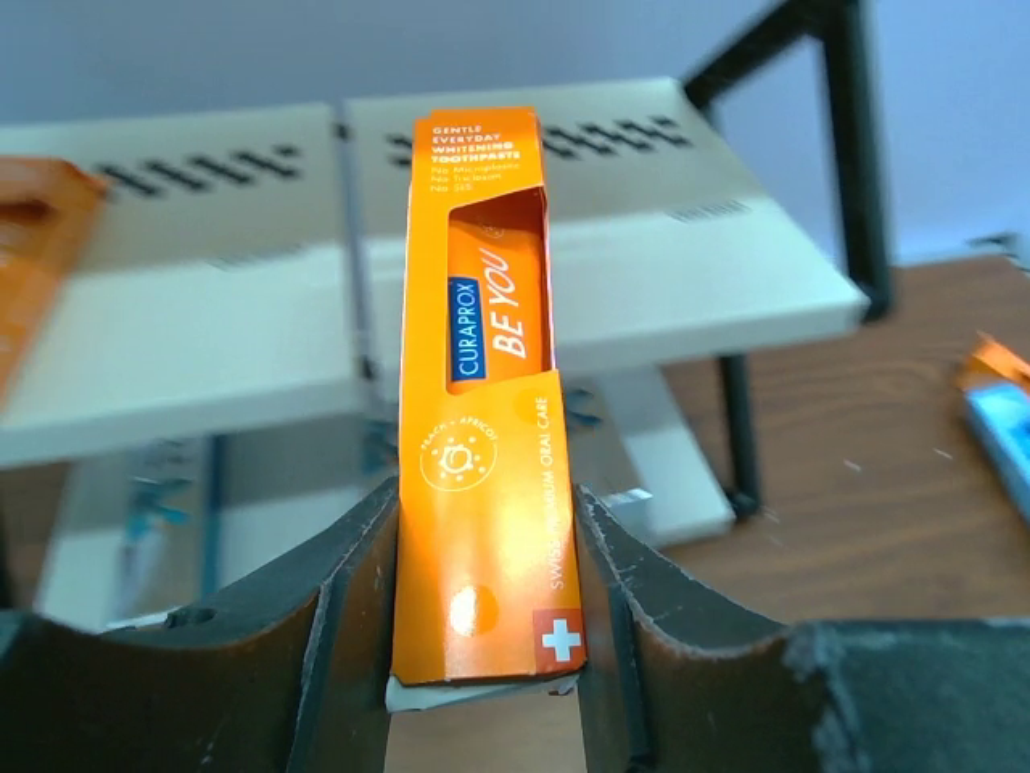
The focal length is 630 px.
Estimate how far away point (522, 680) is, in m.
0.113
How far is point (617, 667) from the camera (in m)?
0.073
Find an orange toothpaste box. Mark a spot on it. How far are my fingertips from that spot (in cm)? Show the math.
Where the fingertips would meet: pixel (490, 495), depth ~ 14.8 cm
Orange toothpaste box: pixel (488, 612), depth ~ 11.6 cm
Ahead = object depth - fingertip depth = 11.6 - 14.8 = -3.2 cm
Right of the fingertips ~ 0.1 cm
Down from the fingertips ~ 1.6 cm
Distance = sqrt(ahead**2 + right**2 + down**2) = sqrt((-3.2)**2 + 0.1**2 + 1.6**2) = 3.6 cm
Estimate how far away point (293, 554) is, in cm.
9.7
